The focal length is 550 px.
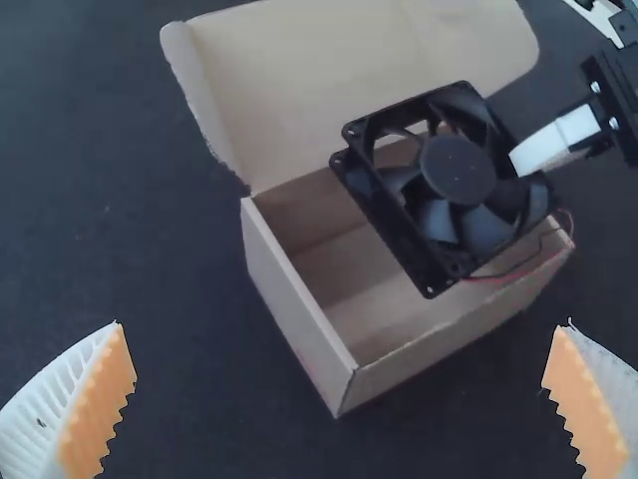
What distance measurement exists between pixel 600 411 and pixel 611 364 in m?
0.016

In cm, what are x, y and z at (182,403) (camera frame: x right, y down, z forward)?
(-10.7, 10.2, 34.0)

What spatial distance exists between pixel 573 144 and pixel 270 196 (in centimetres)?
18.2

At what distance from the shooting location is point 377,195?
0.279m

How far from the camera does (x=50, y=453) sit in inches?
3.14

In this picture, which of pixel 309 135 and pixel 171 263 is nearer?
pixel 309 135

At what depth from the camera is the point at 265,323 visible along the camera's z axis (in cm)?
38.0

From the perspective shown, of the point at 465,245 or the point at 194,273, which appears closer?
the point at 465,245

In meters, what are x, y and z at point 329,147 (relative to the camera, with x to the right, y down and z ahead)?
(-0.009, -0.064, 0.343)

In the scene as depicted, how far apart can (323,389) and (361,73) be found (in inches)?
8.21

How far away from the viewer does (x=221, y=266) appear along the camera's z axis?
15.75 inches

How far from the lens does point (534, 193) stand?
0.279 m

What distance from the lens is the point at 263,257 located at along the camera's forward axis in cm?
33.3

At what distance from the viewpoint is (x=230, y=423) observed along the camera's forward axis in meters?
0.337

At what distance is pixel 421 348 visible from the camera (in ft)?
1.009

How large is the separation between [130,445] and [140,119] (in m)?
0.301

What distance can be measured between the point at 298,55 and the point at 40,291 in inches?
10.34

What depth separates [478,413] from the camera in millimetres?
360

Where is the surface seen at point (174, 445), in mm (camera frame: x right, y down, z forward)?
(-110, 127, 322)

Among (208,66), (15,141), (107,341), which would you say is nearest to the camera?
(107,341)

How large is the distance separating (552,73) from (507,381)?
1.320 feet

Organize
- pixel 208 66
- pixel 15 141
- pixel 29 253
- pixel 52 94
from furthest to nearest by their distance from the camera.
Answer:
pixel 52 94, pixel 15 141, pixel 29 253, pixel 208 66

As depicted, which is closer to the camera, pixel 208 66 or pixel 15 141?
pixel 208 66
